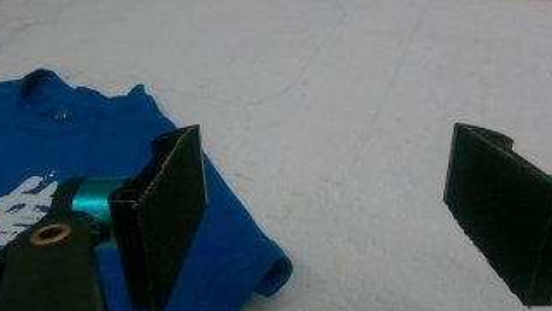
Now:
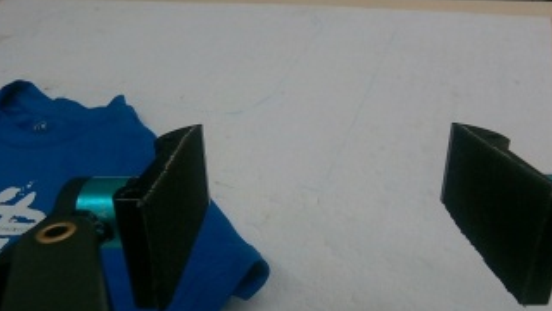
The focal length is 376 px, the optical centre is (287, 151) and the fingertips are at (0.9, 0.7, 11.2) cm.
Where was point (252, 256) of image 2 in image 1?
[275, 252]
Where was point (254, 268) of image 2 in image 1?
[277, 265]
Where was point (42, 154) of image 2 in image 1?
[64, 144]
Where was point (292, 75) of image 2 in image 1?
[313, 64]
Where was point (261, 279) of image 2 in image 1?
[284, 275]
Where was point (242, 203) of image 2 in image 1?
[263, 196]
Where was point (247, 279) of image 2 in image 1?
[270, 275]
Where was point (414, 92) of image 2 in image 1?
[442, 83]
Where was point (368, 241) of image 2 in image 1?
[393, 238]
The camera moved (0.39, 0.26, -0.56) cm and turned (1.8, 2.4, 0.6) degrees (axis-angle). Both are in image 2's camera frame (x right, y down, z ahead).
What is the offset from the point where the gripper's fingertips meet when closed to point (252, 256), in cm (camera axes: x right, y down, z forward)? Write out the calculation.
Match in image 1: (275, 252)
Lens distortion: small
Without the rotation = (275, 252) rotated by (-1.8, -2.4, -0.6) degrees = (260, 265)
Disparity in y = 265 − 256 = 9 px, too small to triangulate
Estimated depth ≈ 16.6 cm
Right of the camera = (x − centre x) × depth / focal length = (252 − 287) × 16.6 / 376 = -1.5 cm
Down from the camera = (y − centre y) × depth / focal length = (256 − 151) × 16.6 / 376 = 4.6 cm
Offset = (right, down, depth) − fingertips = (-1.5, 4.6, 16.6) − (0.9, 0.7, 11.2) = (-2.4, 3.9, 5.4) cm
Would the fingertips close on that exact spot? no
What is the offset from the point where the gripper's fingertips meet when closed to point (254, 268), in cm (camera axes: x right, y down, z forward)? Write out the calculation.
Match in image 1: (277, 265)
Lens distortion: small
Without the rotation = (277, 265) rotated by (-1.8, -2.4, -0.6) degrees = (262, 278)
Disparity in y = 278 − 268 = 10 px
Pixels from centre = 278 − 151 = 127 px
Depth = (focal length × move down − pixels from centre × move ahead) / disparity = (376 × 0.26 − 127 × (-0.56)) / 10 = (97.76 − (-71.12)) / 10 = 168.88 / 10 = 16.9 cm
Right of the camera = (x − centre x) × depth / focal length = (254 − 287) × 16.9 / 376 = -1.5 cm
Down from the camera = (y − centre y) × depth / focal length = (268 − 151) × 16.9 / 376 = 5.3 cm
Offset = (right, down, depth) − fingertips = (-1.5, 5.3, 16.9) − (0.9, 0.7, 11.2) = (-2.4, 4.6, 5.7) cm
Would the fingertips close on that exact spot? no
